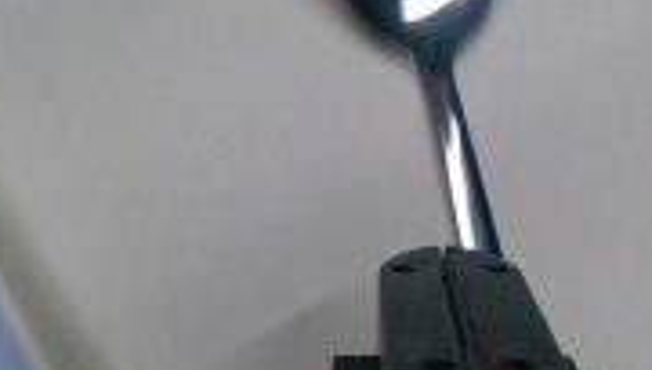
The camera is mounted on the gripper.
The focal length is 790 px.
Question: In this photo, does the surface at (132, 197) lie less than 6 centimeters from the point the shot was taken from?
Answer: No

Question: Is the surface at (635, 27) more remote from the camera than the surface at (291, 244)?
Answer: Yes

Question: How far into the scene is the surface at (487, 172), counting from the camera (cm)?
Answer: 14.0

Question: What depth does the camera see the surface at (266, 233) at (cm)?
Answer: 13.4

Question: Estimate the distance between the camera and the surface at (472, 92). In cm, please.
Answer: 14.8

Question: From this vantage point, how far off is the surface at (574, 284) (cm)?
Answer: 13.0

